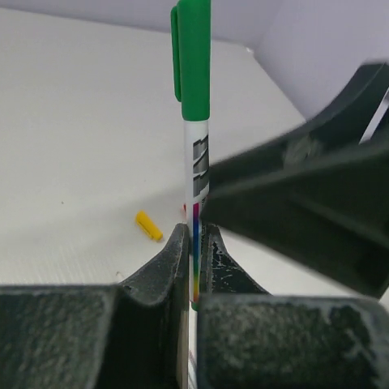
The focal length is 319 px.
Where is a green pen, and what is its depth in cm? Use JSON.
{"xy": [196, 174], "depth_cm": 12.9}
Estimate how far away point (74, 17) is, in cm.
58.3
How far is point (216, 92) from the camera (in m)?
0.64
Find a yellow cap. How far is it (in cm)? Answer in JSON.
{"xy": [148, 226], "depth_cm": 37.9}
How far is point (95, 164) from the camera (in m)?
0.41
